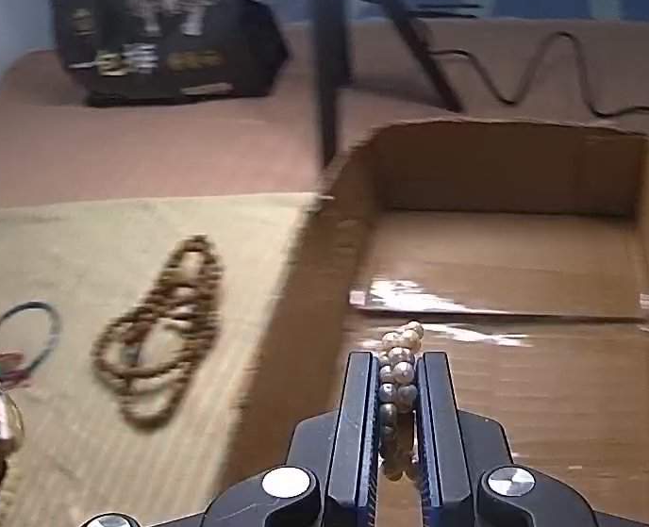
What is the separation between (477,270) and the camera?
0.30 m

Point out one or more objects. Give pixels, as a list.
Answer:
- pearl bracelet [398,370]

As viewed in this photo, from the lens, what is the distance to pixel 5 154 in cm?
55.5

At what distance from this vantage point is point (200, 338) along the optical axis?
1.057ft

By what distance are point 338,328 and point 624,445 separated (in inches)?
5.88

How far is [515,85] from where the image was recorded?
0.43 metres

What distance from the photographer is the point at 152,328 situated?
0.34 meters

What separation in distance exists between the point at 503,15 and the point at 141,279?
432mm

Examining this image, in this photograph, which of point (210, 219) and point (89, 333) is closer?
point (89, 333)

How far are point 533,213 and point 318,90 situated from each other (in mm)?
164

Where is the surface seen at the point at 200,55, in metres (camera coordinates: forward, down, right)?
(0.476, -0.179, -0.112)

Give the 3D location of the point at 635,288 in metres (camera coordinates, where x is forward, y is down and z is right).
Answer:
(0.268, 0.015, 0.158)

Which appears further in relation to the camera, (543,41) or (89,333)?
(543,41)

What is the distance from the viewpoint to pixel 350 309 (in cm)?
30.4

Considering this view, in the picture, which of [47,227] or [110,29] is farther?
[110,29]

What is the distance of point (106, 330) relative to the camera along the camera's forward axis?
0.34 meters

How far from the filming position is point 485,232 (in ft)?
1.05

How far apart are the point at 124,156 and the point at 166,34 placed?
0.12 meters
